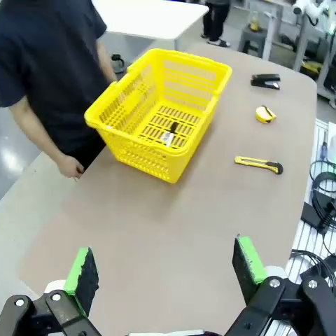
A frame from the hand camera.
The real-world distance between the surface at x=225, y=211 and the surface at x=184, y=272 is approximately 18.5 cm.
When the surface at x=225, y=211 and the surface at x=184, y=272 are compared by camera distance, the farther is the surface at x=225, y=211.
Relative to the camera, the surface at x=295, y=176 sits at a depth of 68.1 cm.
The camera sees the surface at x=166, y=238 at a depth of 58.9 cm.
